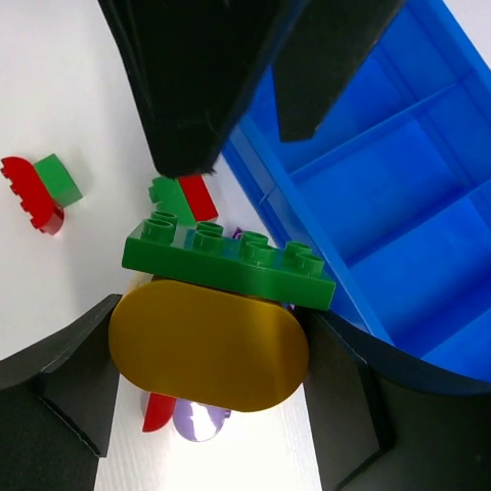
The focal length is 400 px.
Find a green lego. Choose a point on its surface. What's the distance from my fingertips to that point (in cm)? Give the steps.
Where the fingertips would meet: at (209, 309), depth ≈ 14.9 cm
Green lego: at (199, 256), depth ≈ 11.6 cm
Ahead = object depth - fingertip depth = 11.6 - 14.9 = -3.3 cm
Right of the fingertips ≈ -0.2 cm
Down from the fingertips ≈ -2.0 cm
Straight-line distance = √(ahead² + right² + down²) = √((-3.3)² + (-0.2)² + (-2.0)²) = 3.9 cm
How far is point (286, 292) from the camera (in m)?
0.12
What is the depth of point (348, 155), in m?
0.36
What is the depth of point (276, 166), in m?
0.28
